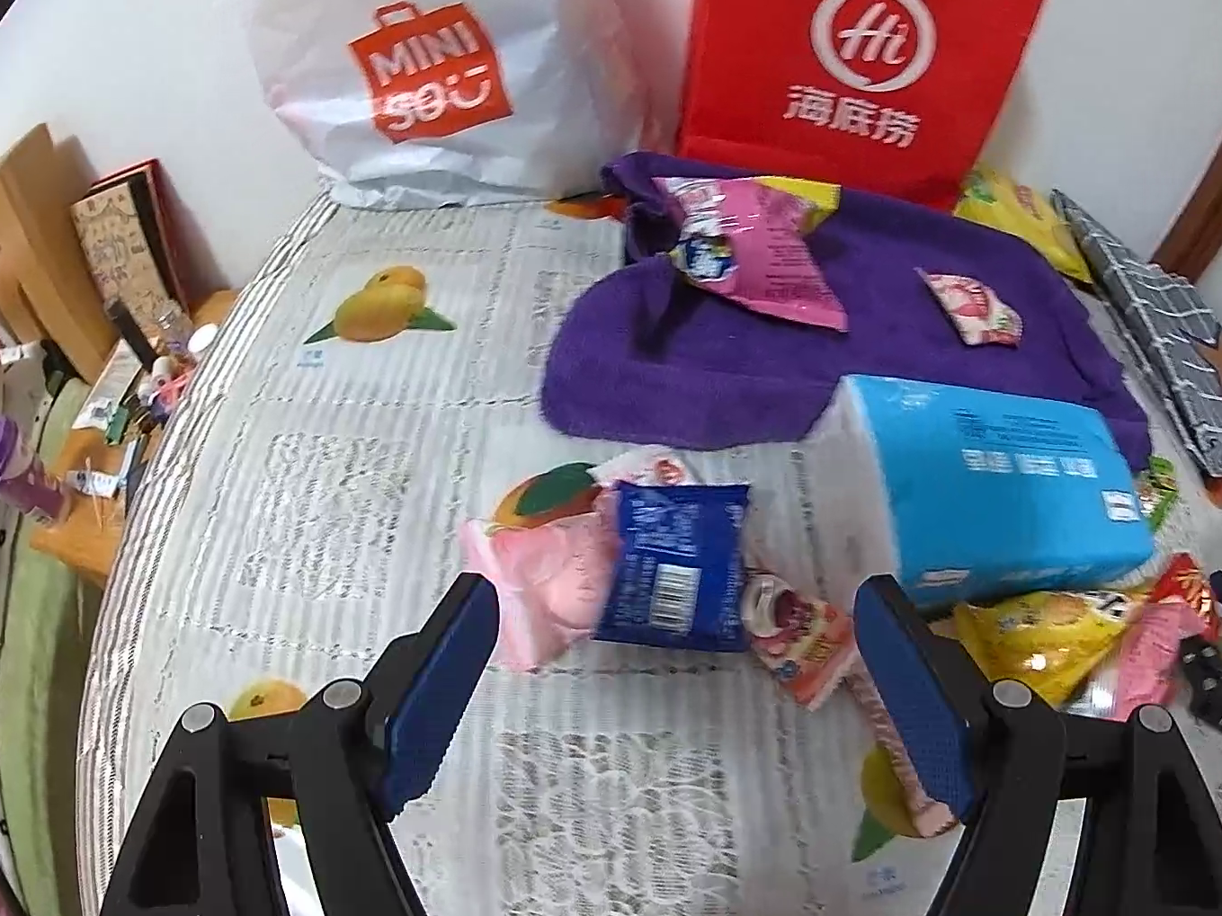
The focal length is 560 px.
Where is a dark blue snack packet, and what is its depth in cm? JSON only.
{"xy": [678, 580], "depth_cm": 17.6}
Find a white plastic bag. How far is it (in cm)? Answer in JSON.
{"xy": [433, 23], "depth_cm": 22.2}
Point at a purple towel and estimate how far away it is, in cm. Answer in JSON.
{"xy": [648, 393], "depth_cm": 22.3}
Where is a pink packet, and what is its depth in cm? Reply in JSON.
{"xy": [738, 247], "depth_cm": 26.3}
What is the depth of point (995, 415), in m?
0.200
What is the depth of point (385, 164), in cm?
29.9
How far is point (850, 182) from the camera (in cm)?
36.8
